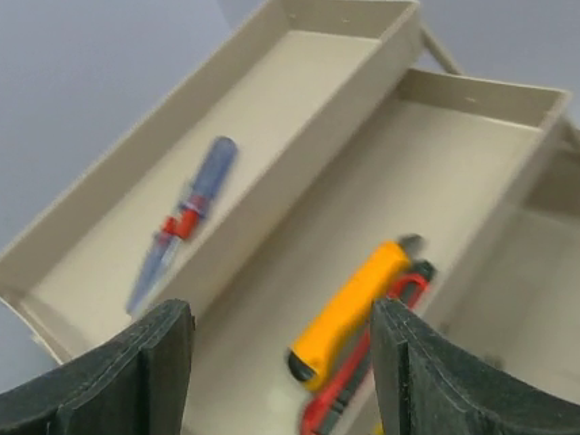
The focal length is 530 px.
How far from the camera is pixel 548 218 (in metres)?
0.52

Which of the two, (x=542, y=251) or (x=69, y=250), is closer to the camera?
(x=69, y=250)

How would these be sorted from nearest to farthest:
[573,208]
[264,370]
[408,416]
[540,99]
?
[408,416] → [264,370] → [540,99] → [573,208]

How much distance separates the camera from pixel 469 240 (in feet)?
1.15

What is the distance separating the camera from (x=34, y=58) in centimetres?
57.1

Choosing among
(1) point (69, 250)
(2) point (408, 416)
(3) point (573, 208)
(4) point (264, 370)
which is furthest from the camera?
(3) point (573, 208)

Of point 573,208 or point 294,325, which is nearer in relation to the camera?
point 294,325

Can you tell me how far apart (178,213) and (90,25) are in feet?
1.02

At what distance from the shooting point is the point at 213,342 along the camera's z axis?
0.41m

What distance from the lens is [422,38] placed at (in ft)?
1.50

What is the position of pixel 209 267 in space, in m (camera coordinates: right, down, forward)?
(-0.053, 0.033, 0.352)

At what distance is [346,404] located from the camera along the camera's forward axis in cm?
32.8

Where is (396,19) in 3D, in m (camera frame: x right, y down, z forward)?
(0.090, -0.167, 0.453)

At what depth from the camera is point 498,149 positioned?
43.3 centimetres

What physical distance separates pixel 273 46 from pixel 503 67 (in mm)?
237

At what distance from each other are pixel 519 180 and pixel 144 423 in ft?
1.15

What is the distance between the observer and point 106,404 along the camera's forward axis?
8.3 centimetres

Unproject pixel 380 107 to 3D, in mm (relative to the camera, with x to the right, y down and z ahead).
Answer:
(86, -104, 508)

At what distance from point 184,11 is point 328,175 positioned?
0.36 metres

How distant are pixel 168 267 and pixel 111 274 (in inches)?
2.25

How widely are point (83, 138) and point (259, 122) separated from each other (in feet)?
0.88

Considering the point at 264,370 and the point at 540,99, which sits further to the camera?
the point at 540,99

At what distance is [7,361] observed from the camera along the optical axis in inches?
24.32
